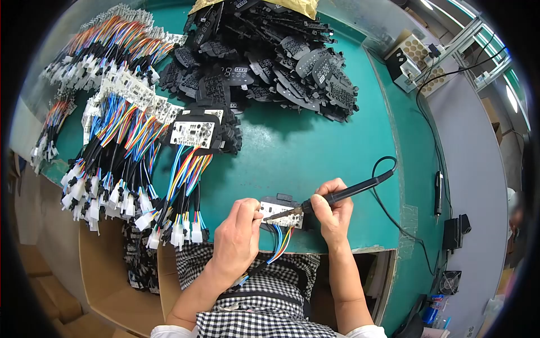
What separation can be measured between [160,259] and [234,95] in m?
0.526

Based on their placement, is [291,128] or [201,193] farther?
[291,128]

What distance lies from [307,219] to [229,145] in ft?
0.610

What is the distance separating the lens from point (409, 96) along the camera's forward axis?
0.620 metres

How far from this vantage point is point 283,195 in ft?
1.035

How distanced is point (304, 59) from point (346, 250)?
1.287 ft

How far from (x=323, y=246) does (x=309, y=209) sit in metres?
0.113

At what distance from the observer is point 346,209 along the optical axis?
0.236 metres

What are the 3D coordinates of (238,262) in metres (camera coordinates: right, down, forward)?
(-0.046, 0.119, 0.212)

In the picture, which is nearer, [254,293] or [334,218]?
[334,218]

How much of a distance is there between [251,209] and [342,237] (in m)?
0.153

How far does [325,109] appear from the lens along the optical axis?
39.1 centimetres

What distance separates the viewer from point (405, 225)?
0.394 meters

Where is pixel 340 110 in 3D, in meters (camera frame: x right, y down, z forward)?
(0.178, -0.171, 0.404)

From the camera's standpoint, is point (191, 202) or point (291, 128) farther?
point (291, 128)

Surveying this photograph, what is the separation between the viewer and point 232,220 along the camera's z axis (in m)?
0.220

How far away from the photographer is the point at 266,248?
0.287 metres

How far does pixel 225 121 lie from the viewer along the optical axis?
22.7 cm

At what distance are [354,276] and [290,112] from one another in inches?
14.91

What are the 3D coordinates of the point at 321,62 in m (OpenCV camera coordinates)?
(0.111, -0.256, 0.319)

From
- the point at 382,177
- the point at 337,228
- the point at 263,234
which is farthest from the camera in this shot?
the point at 263,234

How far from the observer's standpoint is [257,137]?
0.333 metres

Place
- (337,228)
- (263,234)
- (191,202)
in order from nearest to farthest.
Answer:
(337,228), (191,202), (263,234)
